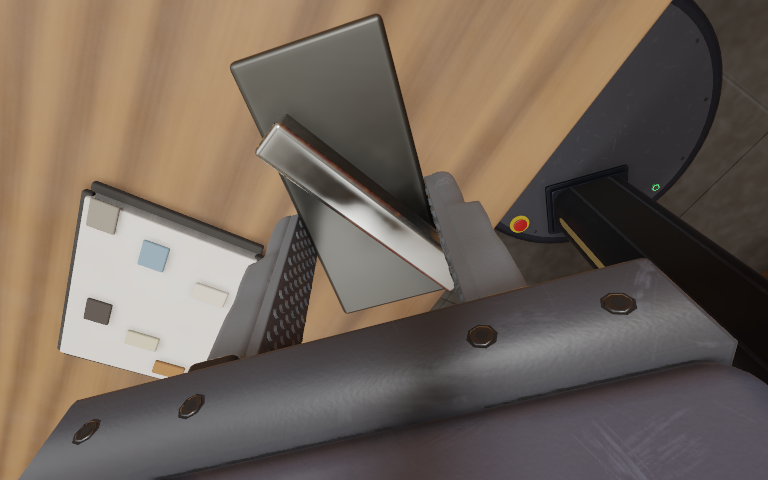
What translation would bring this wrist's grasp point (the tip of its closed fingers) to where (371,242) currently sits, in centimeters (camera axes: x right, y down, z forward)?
(0.1, 1.1, 0.0)

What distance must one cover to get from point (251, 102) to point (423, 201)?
0.225 ft

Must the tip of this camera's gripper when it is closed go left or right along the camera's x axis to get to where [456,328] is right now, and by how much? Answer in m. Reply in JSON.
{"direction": "right", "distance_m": 0.018}

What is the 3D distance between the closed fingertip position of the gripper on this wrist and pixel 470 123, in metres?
0.159

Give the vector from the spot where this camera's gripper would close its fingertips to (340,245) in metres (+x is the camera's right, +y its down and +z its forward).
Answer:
(-0.011, 0.012, 0.001)

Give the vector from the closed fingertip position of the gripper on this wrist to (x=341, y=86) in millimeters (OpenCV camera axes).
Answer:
(-7, -40, -31)

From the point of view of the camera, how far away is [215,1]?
0.233 metres

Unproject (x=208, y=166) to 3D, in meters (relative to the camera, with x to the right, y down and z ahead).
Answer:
(-0.130, -0.054, 0.287)

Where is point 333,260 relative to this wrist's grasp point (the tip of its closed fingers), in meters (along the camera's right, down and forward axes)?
(-0.014, 0.018, 0.004)

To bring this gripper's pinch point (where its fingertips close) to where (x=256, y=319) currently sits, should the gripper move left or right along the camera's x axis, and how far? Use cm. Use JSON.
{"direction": "left", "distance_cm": 2.8}

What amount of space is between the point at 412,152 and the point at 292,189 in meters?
0.046

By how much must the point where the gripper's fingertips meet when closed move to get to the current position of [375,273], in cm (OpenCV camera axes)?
(0.3, 2.4, 0.9)

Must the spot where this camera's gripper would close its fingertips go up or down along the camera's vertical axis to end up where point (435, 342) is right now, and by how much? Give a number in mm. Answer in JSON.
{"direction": "down", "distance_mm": 26}

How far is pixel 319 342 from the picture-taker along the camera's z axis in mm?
70

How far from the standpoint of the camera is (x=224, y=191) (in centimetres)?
29.8

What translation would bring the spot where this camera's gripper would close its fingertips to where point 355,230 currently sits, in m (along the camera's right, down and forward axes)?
(-0.005, 0.006, -0.003)

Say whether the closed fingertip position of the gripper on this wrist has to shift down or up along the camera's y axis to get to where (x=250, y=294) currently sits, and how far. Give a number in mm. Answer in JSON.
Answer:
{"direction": "down", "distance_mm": 26}

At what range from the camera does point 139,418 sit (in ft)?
0.222

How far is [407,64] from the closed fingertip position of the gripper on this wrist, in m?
0.148

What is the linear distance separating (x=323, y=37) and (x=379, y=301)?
106 mm
